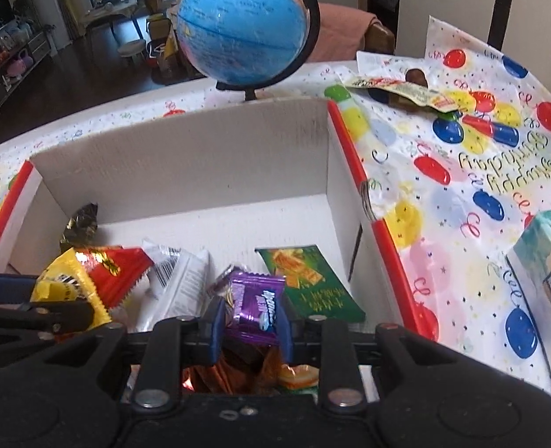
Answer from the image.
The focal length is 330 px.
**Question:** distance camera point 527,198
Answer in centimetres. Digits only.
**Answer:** 29.5

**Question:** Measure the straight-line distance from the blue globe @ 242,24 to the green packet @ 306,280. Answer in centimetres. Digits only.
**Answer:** 22.5

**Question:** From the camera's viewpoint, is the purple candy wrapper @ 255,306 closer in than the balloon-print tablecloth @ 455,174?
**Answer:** Yes

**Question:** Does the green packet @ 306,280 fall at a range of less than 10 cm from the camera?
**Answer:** No

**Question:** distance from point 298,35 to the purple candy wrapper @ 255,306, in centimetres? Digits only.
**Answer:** 26.6

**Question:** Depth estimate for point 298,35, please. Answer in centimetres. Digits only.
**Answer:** 28.7

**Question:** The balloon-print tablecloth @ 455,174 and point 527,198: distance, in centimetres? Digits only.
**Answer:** 9.7

